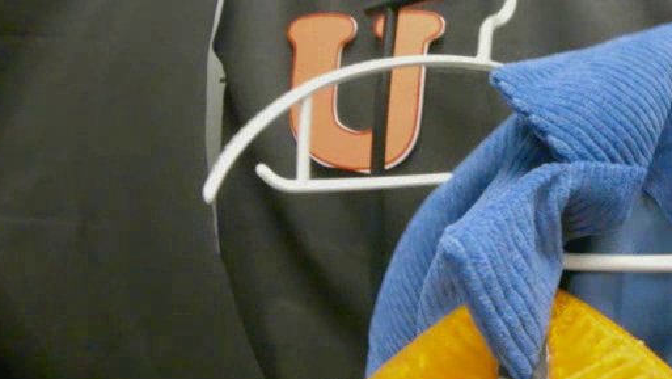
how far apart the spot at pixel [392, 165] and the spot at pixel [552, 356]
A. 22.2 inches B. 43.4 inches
A
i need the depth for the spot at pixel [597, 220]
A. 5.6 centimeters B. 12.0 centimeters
B
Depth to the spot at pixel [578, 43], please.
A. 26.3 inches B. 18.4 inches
B
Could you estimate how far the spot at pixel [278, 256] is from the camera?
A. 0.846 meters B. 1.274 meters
A
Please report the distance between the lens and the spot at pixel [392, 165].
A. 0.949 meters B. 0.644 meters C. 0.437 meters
B
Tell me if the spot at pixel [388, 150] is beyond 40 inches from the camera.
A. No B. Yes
A
